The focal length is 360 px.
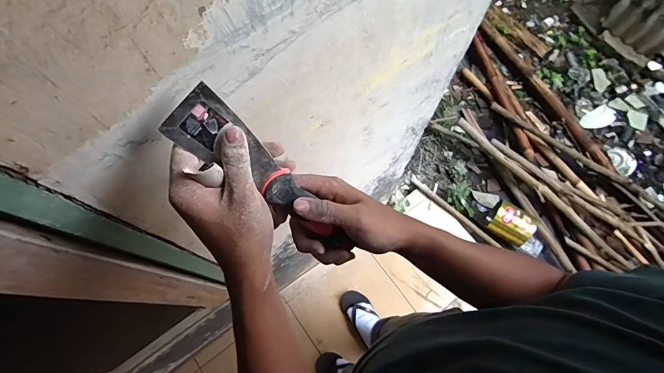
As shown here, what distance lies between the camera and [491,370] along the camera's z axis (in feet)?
0.892

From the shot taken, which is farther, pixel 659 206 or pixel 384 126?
pixel 659 206

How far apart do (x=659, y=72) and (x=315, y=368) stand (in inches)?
89.60

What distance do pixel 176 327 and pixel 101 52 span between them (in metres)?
0.912

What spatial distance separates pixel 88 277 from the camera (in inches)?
16.91

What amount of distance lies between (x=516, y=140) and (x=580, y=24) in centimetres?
96.8

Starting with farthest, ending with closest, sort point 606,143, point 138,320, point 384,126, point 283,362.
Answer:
point 606,143
point 138,320
point 384,126
point 283,362

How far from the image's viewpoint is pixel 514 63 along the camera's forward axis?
2.021m

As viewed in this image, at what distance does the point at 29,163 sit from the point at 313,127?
30.7 cm

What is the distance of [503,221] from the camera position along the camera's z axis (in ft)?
5.098

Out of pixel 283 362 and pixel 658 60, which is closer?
pixel 283 362

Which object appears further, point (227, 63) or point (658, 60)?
point (658, 60)

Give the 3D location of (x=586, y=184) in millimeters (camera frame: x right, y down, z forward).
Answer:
(1203, -7, 1707)

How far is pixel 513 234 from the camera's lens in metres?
1.549

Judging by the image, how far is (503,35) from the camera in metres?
2.078

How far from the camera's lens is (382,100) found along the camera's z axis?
561mm

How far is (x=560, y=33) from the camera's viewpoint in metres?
2.096

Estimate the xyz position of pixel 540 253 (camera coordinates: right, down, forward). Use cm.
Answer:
(92.3, 29.8, 160.5)

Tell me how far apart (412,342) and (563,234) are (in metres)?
1.517

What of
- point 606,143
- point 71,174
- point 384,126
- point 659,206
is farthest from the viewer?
point 606,143

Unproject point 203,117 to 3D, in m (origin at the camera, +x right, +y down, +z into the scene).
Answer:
(-0.097, -0.052, 0.274)

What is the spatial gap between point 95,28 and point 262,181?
153 mm

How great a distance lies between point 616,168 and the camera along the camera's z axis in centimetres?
174.2
